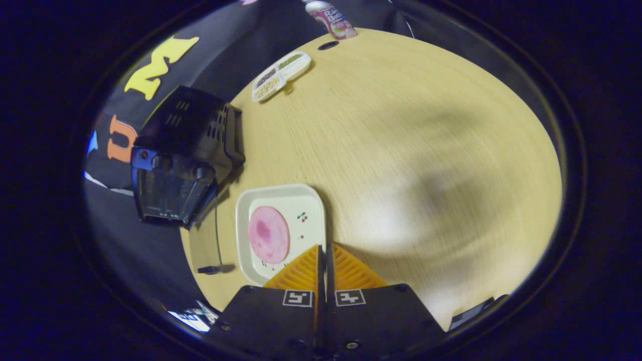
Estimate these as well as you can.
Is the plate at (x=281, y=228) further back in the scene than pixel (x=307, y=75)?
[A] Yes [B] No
B
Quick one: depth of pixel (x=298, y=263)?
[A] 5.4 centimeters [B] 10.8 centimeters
B
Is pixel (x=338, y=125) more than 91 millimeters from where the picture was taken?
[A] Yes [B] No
A
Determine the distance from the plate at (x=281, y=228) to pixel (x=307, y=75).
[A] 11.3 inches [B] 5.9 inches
A
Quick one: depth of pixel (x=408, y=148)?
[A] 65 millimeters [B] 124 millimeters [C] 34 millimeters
B
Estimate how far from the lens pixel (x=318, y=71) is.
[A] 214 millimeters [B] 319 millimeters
A
